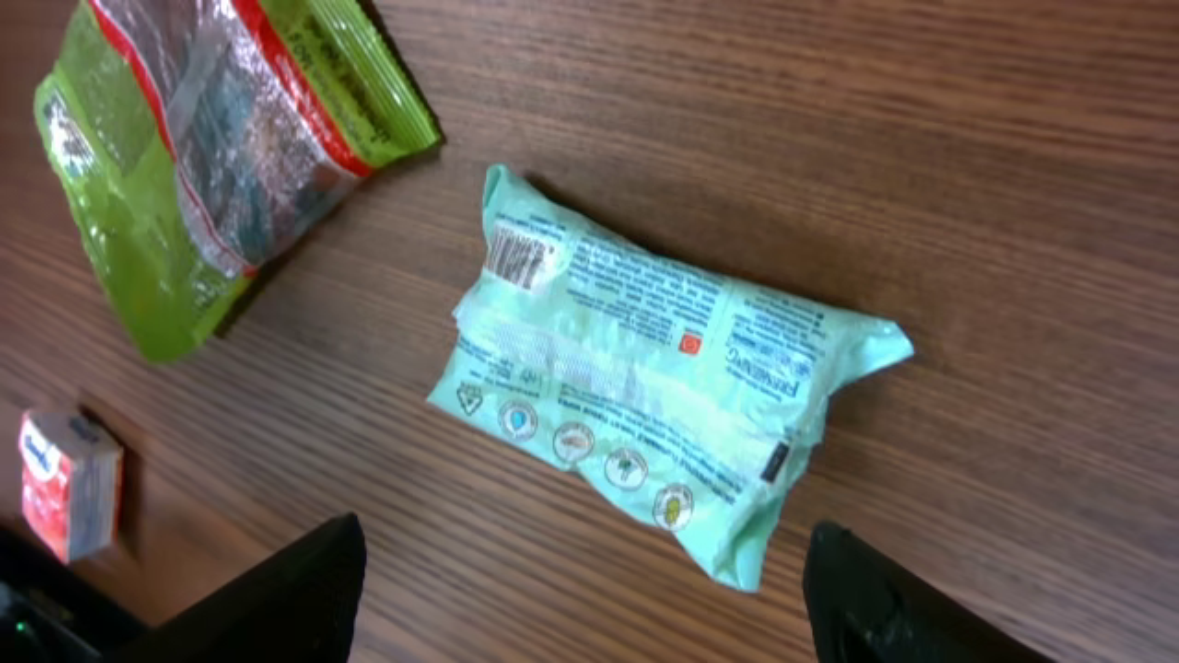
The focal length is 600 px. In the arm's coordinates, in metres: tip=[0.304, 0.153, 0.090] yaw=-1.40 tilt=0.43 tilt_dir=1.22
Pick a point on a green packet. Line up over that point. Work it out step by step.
Green packet: pixel (649, 369)
Spot straight below the gripper: (686, 403)
Offset right in the picture ≈ -0.012 m
Offset up in the picture ≈ 0.007 m
Picture right, in the arm's axes = (cos(yaw), sin(yaw)) = (cos(-1.40), sin(-1.40)) = (0.170, -0.985)
Picture up, in the arm's axes = (-sin(yaw), cos(yaw)) = (0.985, 0.170)
Move = offset right * picture right + offset up * picture up = -0.012 * (0.170, -0.985) + 0.007 * (0.985, 0.170) = (0.005, 0.013) m
New position = tip + move = (0.304, 0.153) + (0.005, 0.013) = (0.309, 0.166) m
Distance to move = sqrt(0.005^2 + 0.013^2) = 0.014 m
Lined up before the move (within 0.02 m)? 0.014 < 0.02, so yes
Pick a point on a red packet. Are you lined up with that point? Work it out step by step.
Red packet: pixel (70, 453)
Spot straight below the gripper: (686, 403)
Offset right in the picture ≈ -0.326 m
Offset up in the picture ≈ -0.080 m
Picture right, in the arm's axes = (cos(yaw), sin(yaw)) = (cos(-1.40), sin(-1.40)) = (0.170, -0.985)
Picture up, in the arm's axes = (-sin(yaw), cos(yaw)) = (0.985, 0.170)
Move = offset right * picture right + offset up * picture up = -0.326 * (0.170, -0.985) + (-0.080) * (0.985, 0.170) = (-0.134, 0.308) m
New position = tip + move = (0.304, 0.153) + (-0.134, 0.308) = (0.170, 0.461) m
Distance to move = sqrt((-0.134)^2 + 0.308^2) = 0.336 m
Lined up (within 0.02 m)? 0.336 >= 0.02, so no
